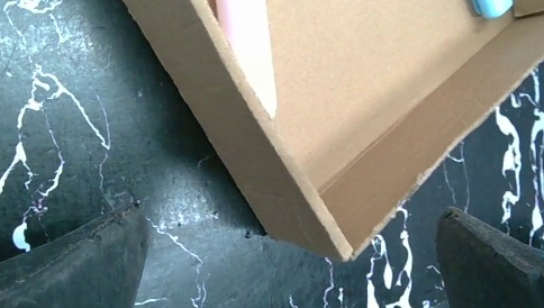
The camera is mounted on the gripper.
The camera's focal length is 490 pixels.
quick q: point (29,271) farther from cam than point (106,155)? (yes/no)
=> No
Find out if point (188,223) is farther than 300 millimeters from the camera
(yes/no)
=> No
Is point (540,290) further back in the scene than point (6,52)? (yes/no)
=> No
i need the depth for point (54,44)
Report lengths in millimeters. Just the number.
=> 196
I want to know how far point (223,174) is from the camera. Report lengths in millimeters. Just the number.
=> 234
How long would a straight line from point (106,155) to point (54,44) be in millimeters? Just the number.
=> 48
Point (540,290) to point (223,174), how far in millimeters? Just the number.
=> 166
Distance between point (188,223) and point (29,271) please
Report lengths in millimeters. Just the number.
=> 133
